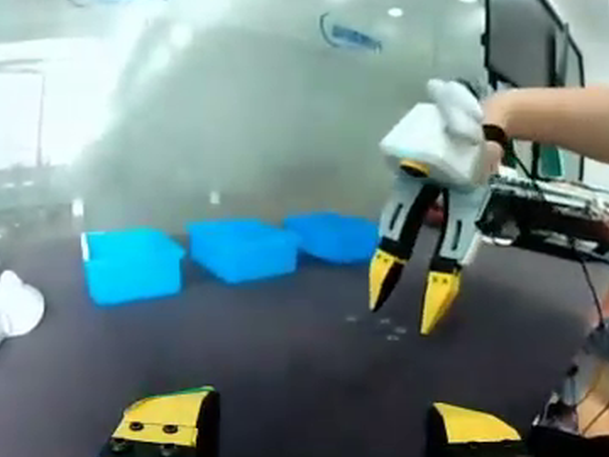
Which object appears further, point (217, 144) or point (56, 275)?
point (217, 144)

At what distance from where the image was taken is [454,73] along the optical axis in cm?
123.2

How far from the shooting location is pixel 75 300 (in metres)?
0.352

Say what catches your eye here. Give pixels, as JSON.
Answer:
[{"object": "rings", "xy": [391, 332]}]

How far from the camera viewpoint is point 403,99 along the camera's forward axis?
108.1 centimetres

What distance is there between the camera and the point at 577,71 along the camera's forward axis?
254.0 cm

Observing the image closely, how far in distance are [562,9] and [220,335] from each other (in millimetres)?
3314

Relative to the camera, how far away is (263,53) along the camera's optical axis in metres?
0.774

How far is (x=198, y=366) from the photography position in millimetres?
257

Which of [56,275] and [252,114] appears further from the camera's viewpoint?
[252,114]

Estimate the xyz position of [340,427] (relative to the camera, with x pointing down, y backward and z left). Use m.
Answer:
(0.122, -0.196, -0.021)

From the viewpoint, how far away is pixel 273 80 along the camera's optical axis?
0.806 metres

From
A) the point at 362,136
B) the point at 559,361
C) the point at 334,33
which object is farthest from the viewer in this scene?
the point at 362,136

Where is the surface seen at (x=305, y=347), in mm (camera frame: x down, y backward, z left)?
(102, -296, 0)

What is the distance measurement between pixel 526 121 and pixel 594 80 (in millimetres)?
3706

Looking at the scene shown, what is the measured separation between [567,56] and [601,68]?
2401mm

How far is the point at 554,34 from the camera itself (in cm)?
96.6

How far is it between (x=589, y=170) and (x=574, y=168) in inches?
11.57
